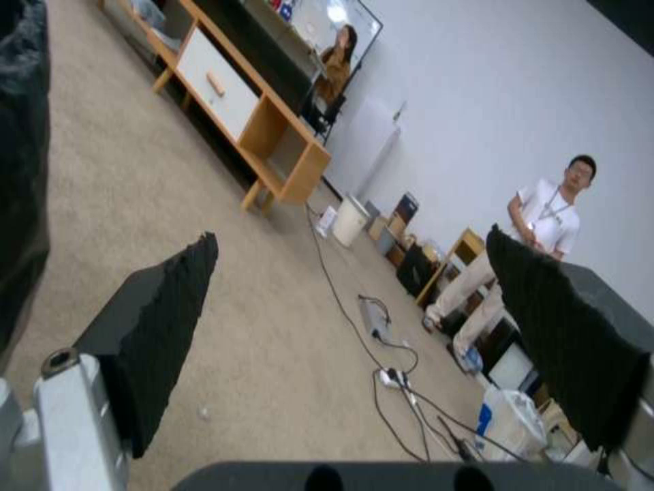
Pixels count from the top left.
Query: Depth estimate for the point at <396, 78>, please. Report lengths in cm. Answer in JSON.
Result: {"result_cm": 430.2}
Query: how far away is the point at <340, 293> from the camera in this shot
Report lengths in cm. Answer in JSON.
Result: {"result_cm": 180.0}
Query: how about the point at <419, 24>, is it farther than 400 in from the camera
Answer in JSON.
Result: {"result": false}
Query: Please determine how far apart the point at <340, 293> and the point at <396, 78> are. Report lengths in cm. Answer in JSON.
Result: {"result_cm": 321.1}
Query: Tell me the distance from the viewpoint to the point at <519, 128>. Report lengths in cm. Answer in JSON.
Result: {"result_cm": 395.0}
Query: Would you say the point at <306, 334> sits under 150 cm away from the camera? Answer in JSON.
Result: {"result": true}
